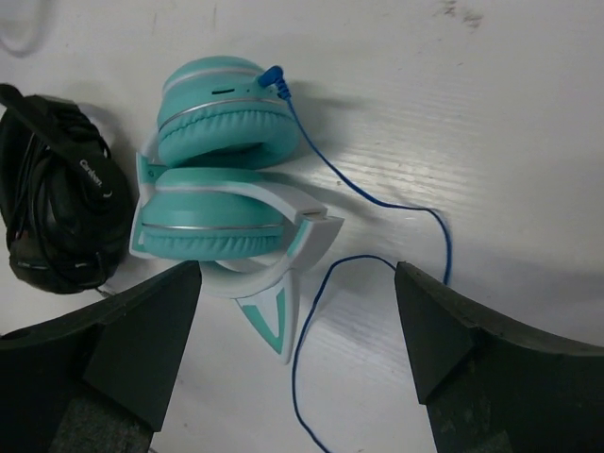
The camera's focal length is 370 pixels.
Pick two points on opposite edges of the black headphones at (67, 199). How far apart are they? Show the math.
Real size ≈ 16.0 cm
Edges: (67, 101), (67, 293)
Size in the image = 293 - 101 = 192 px
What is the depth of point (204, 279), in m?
0.228
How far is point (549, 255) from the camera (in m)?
0.188
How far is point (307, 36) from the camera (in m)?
0.241
